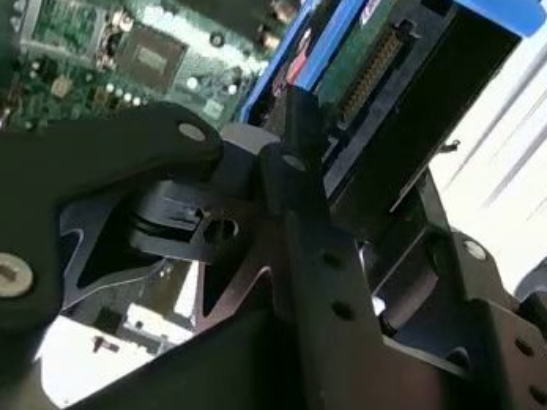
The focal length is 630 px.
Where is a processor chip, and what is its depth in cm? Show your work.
Location: (150, 57)
Edge pixels: (124, 46), (177, 70)
Apparent size = √((177 − 124)² + (70 − 46)²) = 58 px
Actual size ≈ 4.2 cm
Distance = focal length × actual size ÷ apparent size = 630 × 4.2 ÷ 58 = 45.6 cm
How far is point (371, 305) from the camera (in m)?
0.087
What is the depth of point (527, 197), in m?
0.514
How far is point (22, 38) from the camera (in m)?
0.438
